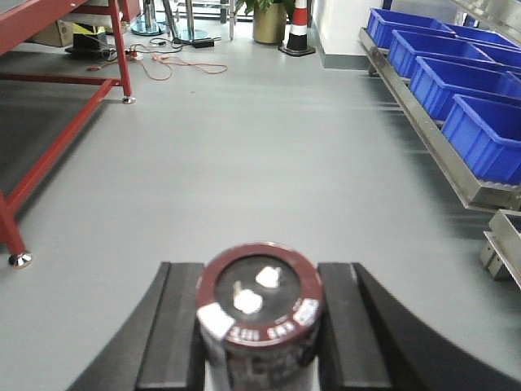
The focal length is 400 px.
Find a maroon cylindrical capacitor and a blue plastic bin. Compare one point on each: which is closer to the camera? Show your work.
Maroon cylindrical capacitor: pixel (259, 291), depth ≈ 10.3 cm
Blue plastic bin: pixel (438, 79), depth ≈ 176.8 cm
Comparison: 10.3 < 176.8
Answer: maroon cylindrical capacitor
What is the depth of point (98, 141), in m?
2.16
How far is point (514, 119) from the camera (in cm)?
170.9
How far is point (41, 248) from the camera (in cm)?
155.8
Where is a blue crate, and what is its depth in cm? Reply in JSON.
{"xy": [480, 128], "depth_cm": 153.0}
